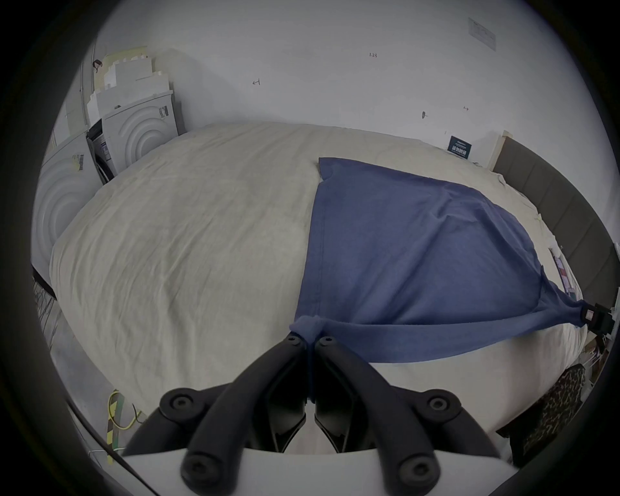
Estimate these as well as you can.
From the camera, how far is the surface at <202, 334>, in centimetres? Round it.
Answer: approximately 15cm
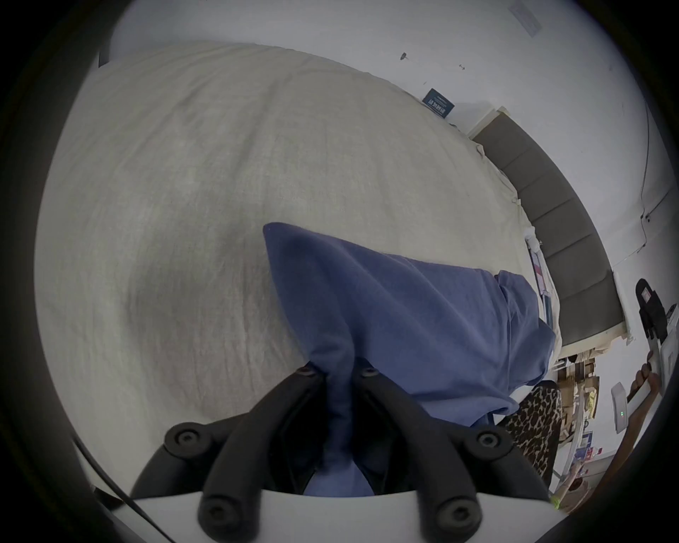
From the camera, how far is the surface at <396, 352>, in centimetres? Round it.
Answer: approximately 13cm
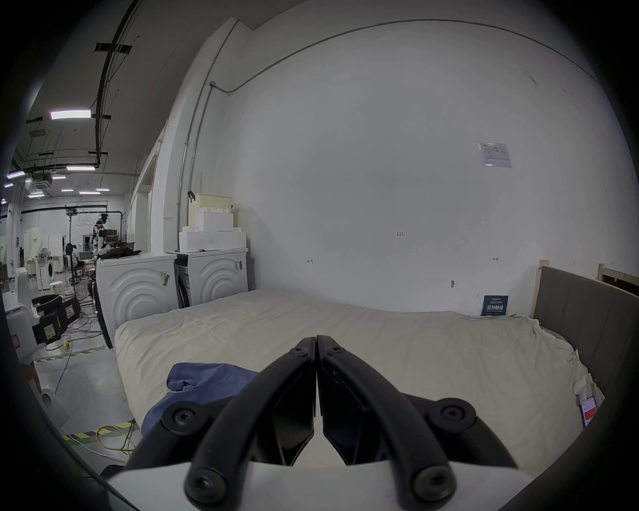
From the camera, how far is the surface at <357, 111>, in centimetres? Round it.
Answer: approximately 111cm
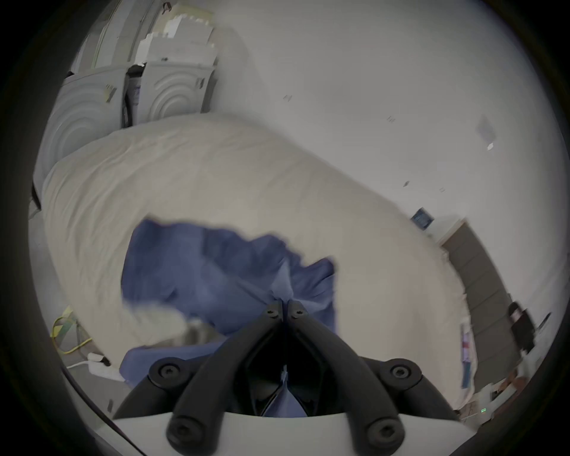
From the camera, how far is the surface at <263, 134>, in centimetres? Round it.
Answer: approximately 90cm
